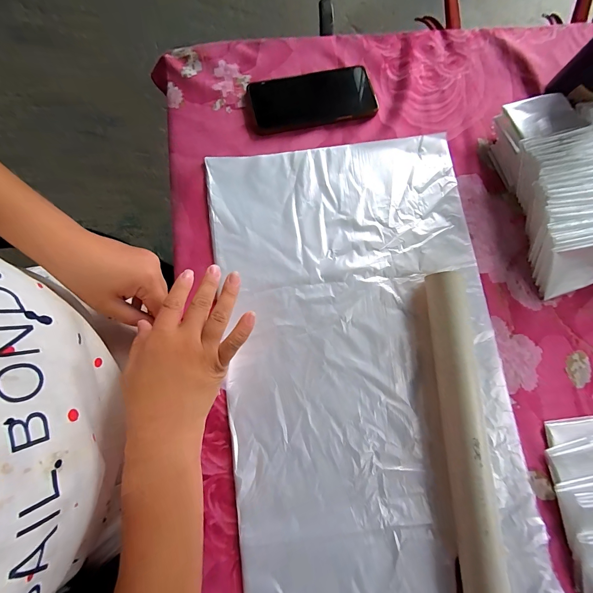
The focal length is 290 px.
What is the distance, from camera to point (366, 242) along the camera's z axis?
0.346 meters

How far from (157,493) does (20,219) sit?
0.247 m

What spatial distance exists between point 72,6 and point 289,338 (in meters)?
1.542

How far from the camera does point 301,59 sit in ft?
1.272

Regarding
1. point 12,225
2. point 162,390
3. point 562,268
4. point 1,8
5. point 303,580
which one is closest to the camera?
point 162,390

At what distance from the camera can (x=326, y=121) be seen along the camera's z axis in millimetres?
373

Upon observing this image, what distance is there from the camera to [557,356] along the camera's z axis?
1.087 feet

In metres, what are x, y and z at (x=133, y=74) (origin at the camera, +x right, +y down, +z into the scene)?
(-0.562, -0.767, 0.999)

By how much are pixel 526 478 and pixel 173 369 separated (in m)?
0.370

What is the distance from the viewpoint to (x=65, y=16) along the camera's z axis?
104.8 cm

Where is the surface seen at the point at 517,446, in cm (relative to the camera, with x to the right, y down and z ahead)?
(23.5, 15.9, 30.6)

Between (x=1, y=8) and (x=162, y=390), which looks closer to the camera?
(x=162, y=390)

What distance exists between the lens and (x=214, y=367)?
24.2cm

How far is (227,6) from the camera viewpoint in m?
1.106

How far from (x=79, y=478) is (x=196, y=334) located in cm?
12.2

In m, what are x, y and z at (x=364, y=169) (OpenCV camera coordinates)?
(0.086, -0.160, 0.362)

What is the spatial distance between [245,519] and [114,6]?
1616 mm

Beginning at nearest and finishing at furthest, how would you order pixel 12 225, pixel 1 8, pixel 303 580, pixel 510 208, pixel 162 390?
pixel 162 390 < pixel 12 225 < pixel 303 580 < pixel 510 208 < pixel 1 8

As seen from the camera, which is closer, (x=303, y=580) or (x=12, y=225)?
(x=12, y=225)

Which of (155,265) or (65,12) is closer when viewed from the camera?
(155,265)

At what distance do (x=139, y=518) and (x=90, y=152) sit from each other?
1232 millimetres

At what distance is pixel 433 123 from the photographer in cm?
38.0

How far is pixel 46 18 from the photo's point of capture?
1.037 meters
